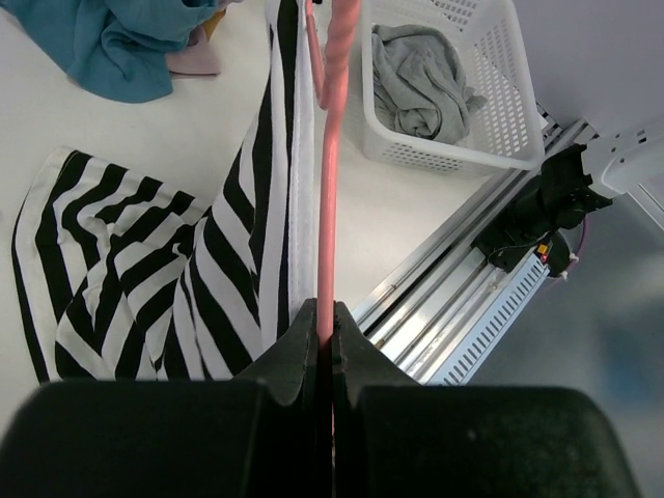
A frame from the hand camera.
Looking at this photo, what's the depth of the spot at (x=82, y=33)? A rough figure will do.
49 centimetres
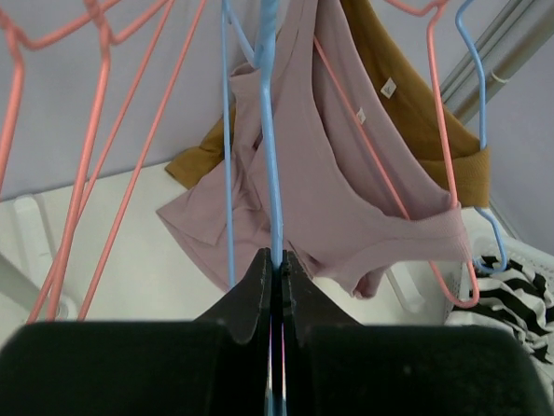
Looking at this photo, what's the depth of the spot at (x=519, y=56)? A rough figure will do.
34 centimetres
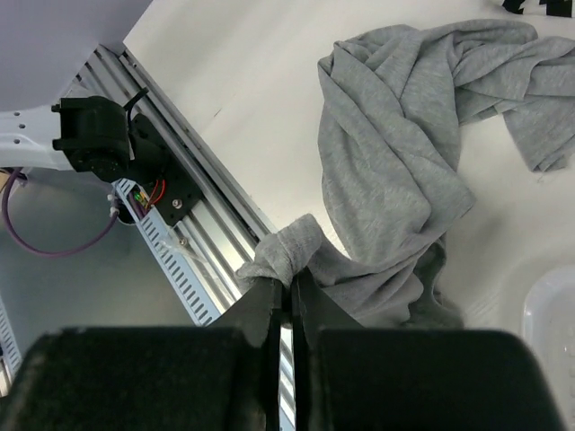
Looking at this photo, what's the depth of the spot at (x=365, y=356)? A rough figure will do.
3 centimetres
